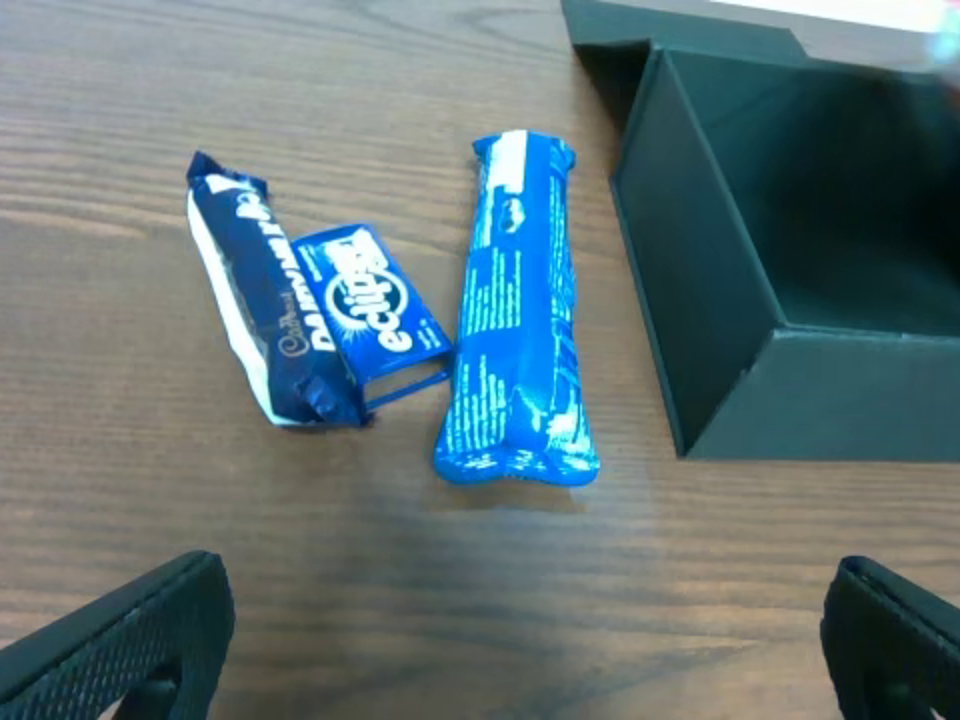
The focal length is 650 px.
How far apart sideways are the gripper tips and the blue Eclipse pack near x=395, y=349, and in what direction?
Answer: Compared with the fingertips, the blue Eclipse pack near x=395, y=349 sits off to the side by 47 mm left.
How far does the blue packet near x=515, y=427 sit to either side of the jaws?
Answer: The arm's lateral step to align the jaws with the blue packet near x=515, y=427 is 2 mm left.
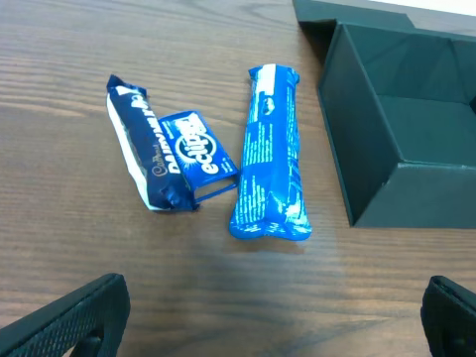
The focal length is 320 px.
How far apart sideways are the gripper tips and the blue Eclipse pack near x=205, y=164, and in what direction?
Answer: Compared with the fingertips, the blue Eclipse pack near x=205, y=164 sits off to the side by 51 mm left.
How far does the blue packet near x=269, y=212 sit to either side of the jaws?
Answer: The arm's lateral step to align the jaws with the blue packet near x=269, y=212 is 2 mm left.
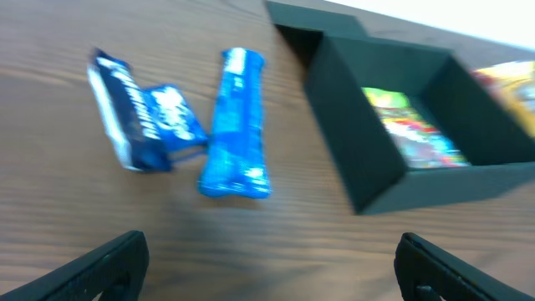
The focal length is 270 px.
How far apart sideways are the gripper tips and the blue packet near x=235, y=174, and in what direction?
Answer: Compared with the fingertips, the blue packet near x=235, y=174 sits off to the side by 27 mm left.
